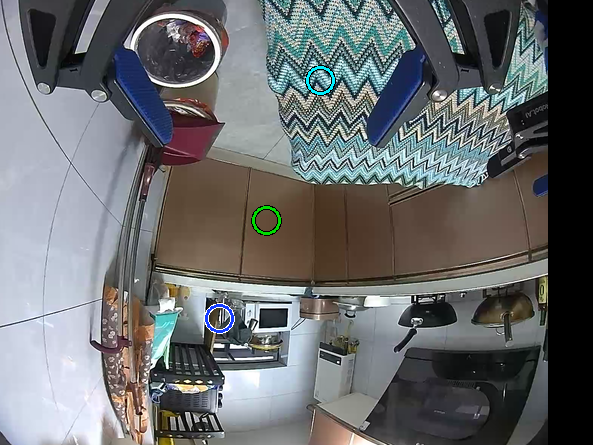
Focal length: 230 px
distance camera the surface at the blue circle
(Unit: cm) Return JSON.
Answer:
{"value_cm": 152.2}
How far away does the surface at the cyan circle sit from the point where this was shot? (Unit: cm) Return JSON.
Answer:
{"value_cm": 30.5}
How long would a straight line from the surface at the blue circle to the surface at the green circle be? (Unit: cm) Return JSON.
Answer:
{"value_cm": 80.1}
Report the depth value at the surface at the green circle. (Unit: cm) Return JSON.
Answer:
{"value_cm": 132.6}
